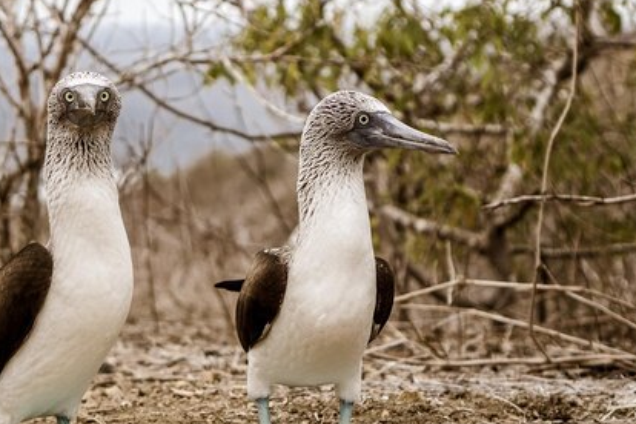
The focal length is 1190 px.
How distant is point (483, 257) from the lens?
8468 mm

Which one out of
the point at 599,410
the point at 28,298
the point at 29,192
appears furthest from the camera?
the point at 29,192

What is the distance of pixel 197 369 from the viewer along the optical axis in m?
6.51

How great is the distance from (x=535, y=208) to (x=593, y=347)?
1526mm

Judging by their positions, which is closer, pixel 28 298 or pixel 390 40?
pixel 28 298

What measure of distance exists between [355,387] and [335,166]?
0.79 meters

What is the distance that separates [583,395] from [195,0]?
309 centimetres

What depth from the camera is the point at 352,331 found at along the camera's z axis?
13.2 ft

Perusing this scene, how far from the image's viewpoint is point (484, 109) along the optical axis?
7.29 m

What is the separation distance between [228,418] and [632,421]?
1669mm

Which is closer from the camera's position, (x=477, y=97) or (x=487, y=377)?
(x=487, y=377)

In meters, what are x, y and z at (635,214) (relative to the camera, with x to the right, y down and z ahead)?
(2.08, 0.02, 7.93)

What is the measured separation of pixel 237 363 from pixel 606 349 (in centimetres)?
198

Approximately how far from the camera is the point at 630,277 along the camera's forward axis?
8.01 meters

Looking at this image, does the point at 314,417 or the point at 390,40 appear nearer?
the point at 314,417

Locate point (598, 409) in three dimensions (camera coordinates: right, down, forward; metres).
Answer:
(1.19, 0.84, 5.14)

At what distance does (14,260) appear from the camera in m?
4.02

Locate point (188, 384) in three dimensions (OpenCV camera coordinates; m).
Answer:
(-0.65, 0.86, 5.92)

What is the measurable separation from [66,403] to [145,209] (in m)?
3.80

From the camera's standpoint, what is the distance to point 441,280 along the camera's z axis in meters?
8.53

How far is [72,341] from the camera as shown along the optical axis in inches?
154

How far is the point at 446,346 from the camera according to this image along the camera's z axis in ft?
23.7

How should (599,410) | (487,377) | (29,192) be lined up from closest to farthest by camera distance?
(599,410), (487,377), (29,192)
